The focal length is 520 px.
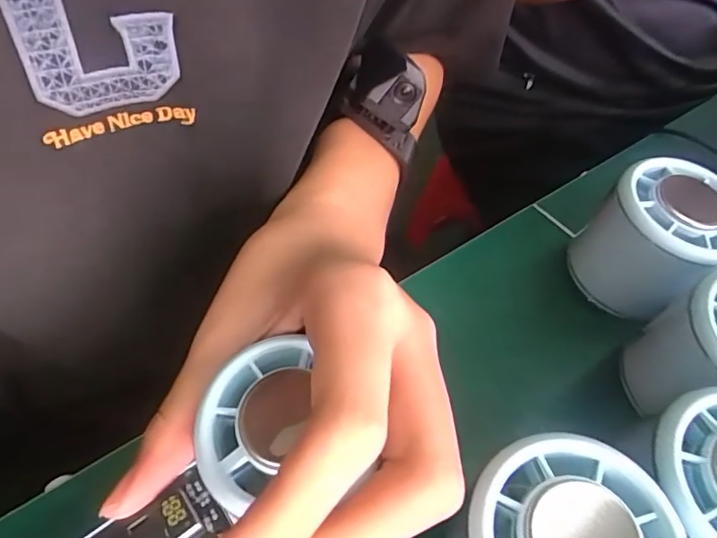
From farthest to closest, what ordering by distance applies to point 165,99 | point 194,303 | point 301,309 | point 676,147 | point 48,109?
1. point 676,147
2. point 194,303
3. point 165,99
4. point 48,109
5. point 301,309

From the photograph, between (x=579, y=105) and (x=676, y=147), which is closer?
(x=676, y=147)

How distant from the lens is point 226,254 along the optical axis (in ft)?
0.87

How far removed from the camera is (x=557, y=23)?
54.7 centimetres

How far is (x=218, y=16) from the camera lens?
21.0 cm

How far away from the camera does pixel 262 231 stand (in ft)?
0.71

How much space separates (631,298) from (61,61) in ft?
0.88

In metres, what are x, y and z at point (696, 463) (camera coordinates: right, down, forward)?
(0.103, 0.059, 0.160)

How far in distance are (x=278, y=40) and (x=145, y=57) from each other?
0.181 feet

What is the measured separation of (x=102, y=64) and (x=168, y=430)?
0.15 m

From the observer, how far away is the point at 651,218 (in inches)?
8.60

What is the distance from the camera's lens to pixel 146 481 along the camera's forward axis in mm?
155

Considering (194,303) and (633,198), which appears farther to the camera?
(194,303)

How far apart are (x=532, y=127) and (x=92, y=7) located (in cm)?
47.7

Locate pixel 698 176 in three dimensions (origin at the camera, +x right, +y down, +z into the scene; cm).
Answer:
(15.7, -4.3, 24.3)

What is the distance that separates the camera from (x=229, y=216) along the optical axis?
258mm

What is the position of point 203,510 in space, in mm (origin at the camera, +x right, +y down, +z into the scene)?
(-47, 73, 158)

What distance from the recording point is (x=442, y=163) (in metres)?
0.57

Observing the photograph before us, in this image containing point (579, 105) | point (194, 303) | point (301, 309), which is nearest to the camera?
point (301, 309)

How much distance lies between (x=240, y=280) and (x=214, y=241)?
0.229 feet

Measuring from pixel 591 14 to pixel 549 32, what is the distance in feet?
0.16

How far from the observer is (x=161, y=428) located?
163 millimetres
